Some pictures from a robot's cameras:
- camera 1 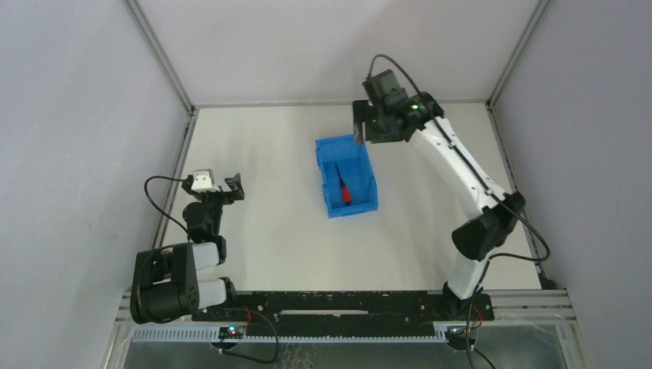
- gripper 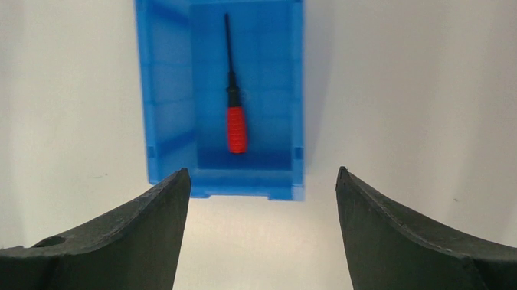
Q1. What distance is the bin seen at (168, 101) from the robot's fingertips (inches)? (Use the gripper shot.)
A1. 9.0

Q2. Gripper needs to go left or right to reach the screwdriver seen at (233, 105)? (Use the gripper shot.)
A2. left

